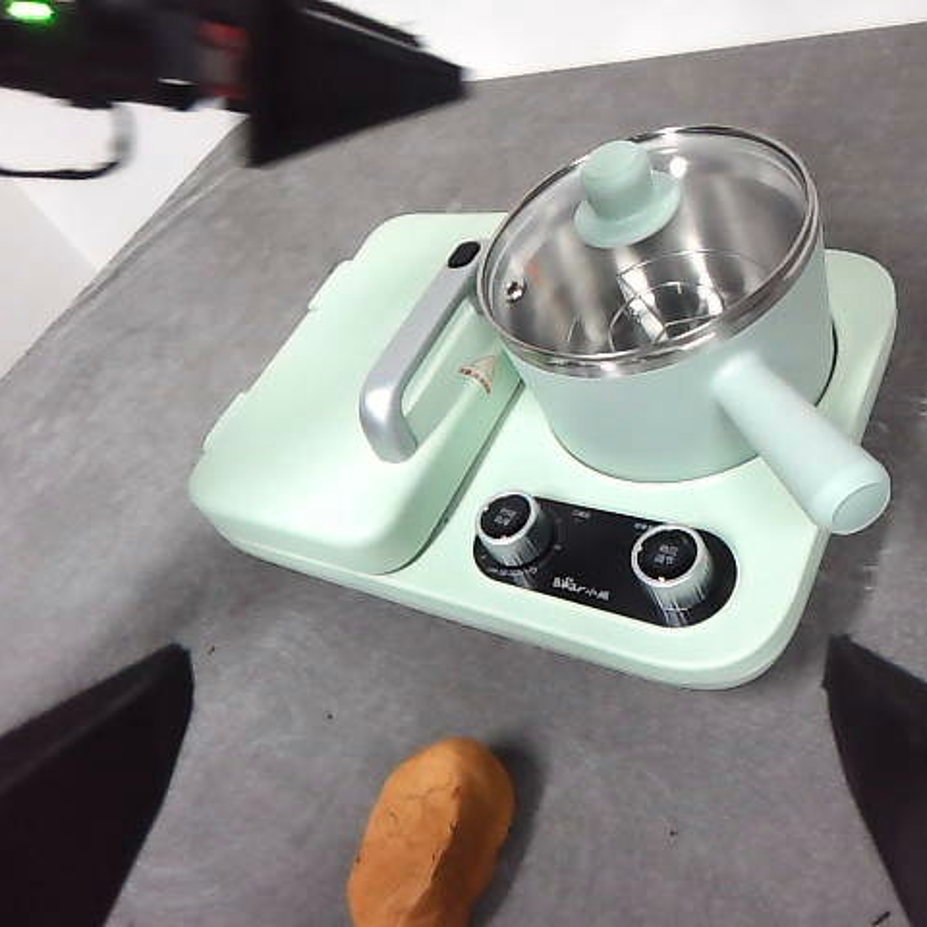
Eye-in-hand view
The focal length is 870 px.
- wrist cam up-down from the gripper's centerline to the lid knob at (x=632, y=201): Up 40 millimetres.
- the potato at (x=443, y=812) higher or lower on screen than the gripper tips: Lower.
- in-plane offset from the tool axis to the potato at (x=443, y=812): Left 28 millimetres, down 203 millimetres.
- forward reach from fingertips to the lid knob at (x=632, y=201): 284 millimetres.
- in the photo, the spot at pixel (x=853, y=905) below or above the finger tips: Below.
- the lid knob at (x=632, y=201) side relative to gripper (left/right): Right.
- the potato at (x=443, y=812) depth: 373 millimetres.
